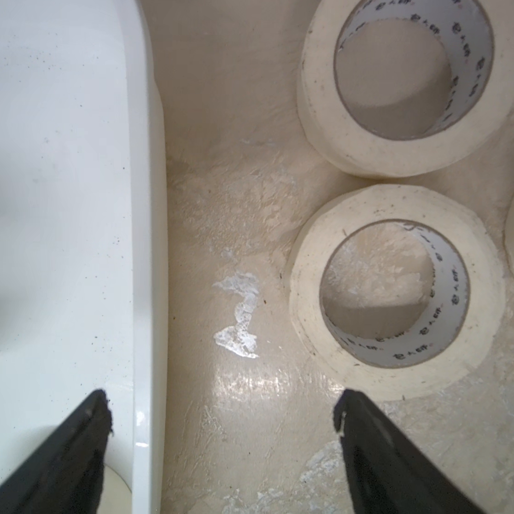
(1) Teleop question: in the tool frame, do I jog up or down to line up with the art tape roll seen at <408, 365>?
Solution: down
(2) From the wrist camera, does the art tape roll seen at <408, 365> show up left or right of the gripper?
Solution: right
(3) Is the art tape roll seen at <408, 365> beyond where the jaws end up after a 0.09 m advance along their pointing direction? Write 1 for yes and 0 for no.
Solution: 0
